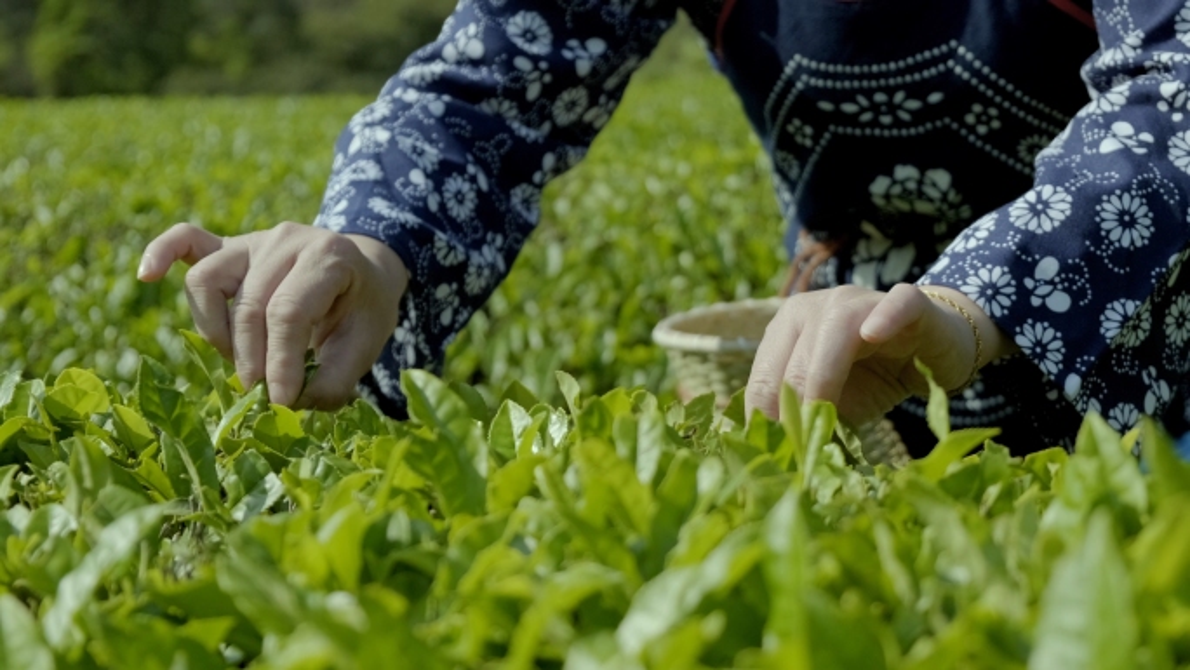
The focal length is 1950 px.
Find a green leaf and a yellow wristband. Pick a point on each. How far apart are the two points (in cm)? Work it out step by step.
Green leaf: pixel (787, 580), depth: about 63.1 cm
Yellow wristband: pixel (973, 331), depth: about 91.4 cm
Difference across the image: about 14.1 cm
Depth difference = 91.4 - 63.1 = 28.3 cm
Straight-line distance = sqrt(difference across the image^2 + depth difference^2) = sqrt(14.1^2 + 28.3^2) = 31.6 cm
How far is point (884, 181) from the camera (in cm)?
122.8
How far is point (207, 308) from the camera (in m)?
1.02
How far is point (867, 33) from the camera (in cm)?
116.7
